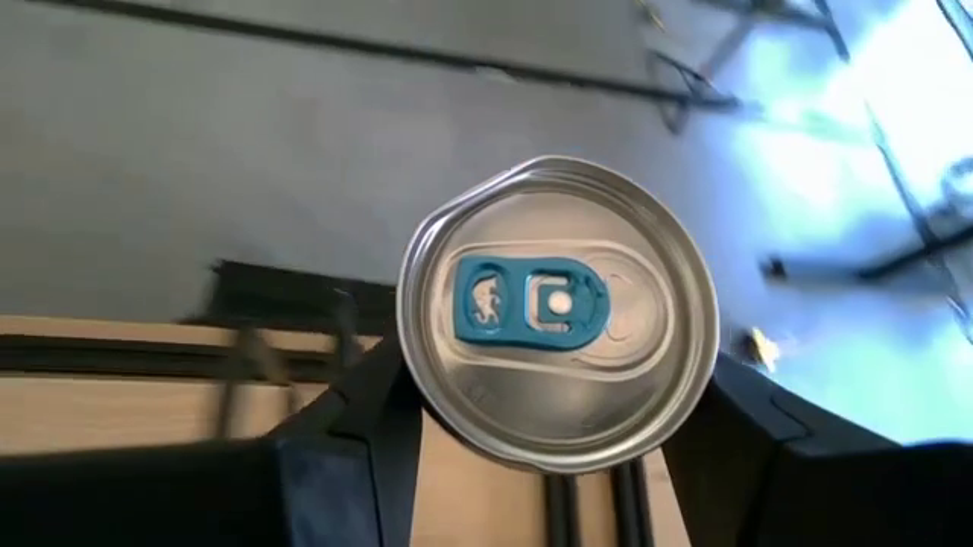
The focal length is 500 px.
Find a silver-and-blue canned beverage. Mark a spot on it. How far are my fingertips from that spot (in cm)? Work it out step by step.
Where the fingertips would meet: at (533, 357), depth ≈ 10.9 cm
Silver-and-blue canned beverage: at (558, 319), depth ≈ 8.4 cm
Ahead = object depth - fingertip depth = 8.4 - 10.9 = -2.5 cm
Right of the fingertips ≈ 0.2 cm
Down from the fingertips ≈ -1.1 cm
Straight-line distance = √(ahead² + right² + down²) = √((-2.5)² + 0.2² + (-1.1)²) = 2.7 cm
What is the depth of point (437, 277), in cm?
8.7
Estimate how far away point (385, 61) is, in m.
1.599
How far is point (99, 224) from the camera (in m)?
1.151
